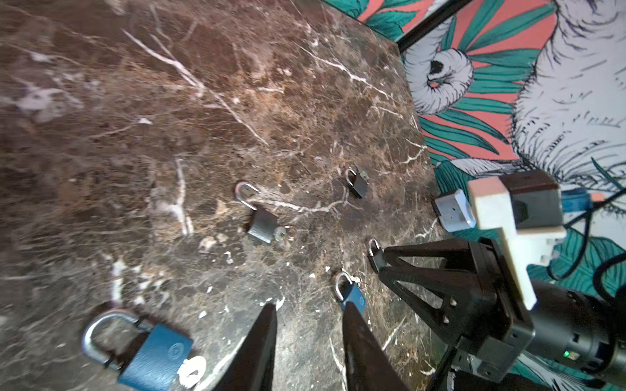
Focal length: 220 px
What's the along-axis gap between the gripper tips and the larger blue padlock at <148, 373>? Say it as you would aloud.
Three centimetres.
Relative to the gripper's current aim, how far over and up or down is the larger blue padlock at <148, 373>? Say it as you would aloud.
Left eleven centimetres, down ten centimetres.
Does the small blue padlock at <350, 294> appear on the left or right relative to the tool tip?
Right.
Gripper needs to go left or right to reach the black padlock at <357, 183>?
Right.
